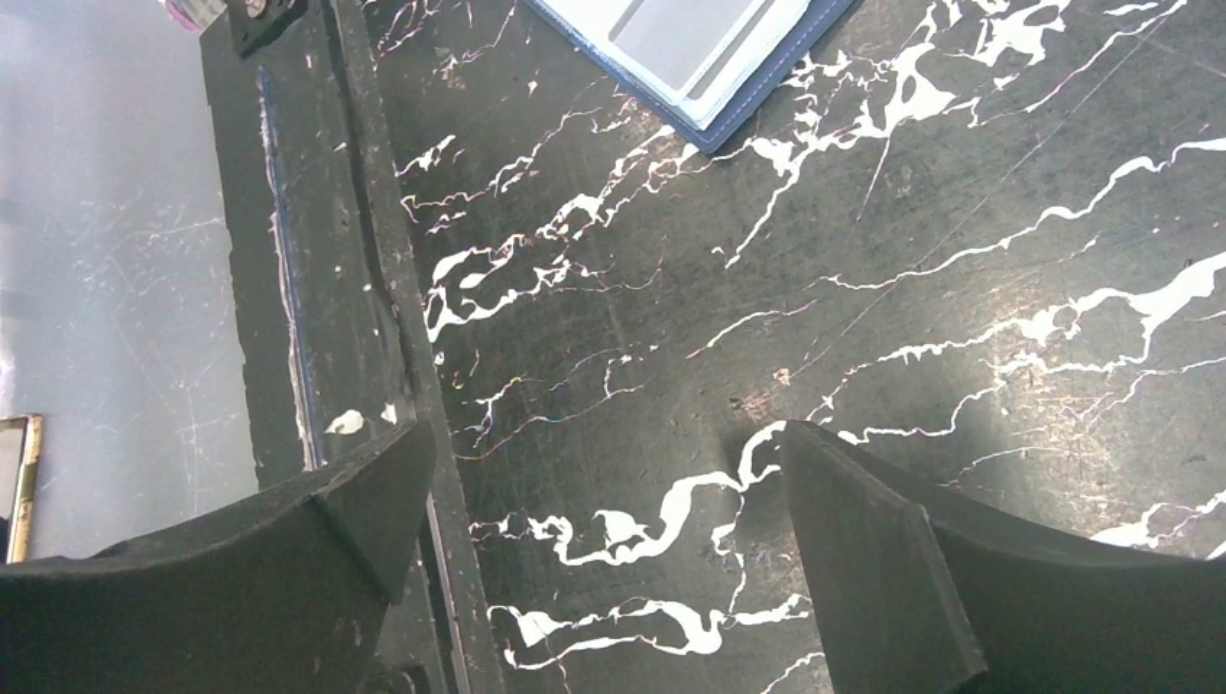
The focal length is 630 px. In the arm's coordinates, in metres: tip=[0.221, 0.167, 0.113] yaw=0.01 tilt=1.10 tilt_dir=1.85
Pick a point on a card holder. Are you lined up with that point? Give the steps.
Card holder: pixel (584, 29)
Going straight down, the gripper lands at: (732, 440)
Offset right in the picture ≈ -0.057 m
Offset up in the picture ≈ 0.186 m
Picture right, in the arm's axes = (cos(yaw), sin(yaw)) = (cos(0.01), sin(0.01)) = (1.000, 0.010)
Picture up, in the arm's axes = (-sin(yaw), cos(yaw)) = (-0.010, 1.000)
Move = offset right × picture right + offset up × picture up = -0.057 × (1.000, 0.010) + 0.186 × (-0.010, 1.000) = (-0.059, 0.185) m
Goal = tip + move = (0.221, 0.167) + (-0.059, 0.185) = (0.162, 0.352) m
Distance to move = √((-0.059)² + 0.185²) = 0.194 m
Lined up (within 0.02 m)? 0.194 ≥ 0.02, so no
